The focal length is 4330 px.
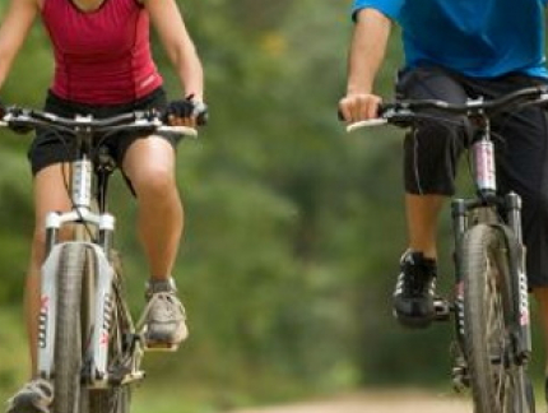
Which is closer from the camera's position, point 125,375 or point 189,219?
point 125,375

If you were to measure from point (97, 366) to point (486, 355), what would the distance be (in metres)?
1.53

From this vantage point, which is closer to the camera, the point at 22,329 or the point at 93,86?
the point at 93,86

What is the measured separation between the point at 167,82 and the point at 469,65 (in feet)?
117

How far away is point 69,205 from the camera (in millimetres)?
17600

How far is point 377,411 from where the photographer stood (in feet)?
173

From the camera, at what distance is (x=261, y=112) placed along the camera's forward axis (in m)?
59.8

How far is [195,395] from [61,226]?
156 ft

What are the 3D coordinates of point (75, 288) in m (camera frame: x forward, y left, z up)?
(16.45, 0.75, -0.31)

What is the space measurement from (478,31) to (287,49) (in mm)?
59003

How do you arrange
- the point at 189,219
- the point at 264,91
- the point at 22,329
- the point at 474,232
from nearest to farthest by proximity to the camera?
1. the point at 474,232
2. the point at 22,329
3. the point at 264,91
4. the point at 189,219

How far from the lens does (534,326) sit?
62.0 meters

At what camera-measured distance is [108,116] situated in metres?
18.1

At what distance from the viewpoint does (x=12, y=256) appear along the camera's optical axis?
55154 mm

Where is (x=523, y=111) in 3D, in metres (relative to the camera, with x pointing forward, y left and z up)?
(17.76, -1.02, 0.39)

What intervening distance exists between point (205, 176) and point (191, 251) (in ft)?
17.6

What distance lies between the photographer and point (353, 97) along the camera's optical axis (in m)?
16.6

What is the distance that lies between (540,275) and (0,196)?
102 feet

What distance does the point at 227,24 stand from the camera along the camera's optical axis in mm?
59536

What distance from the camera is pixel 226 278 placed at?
3035 inches

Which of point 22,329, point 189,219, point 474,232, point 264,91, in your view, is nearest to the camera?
point 474,232

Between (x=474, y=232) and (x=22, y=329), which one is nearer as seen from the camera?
(x=474, y=232)

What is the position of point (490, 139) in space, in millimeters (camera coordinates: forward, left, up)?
(17356, -866, 268)
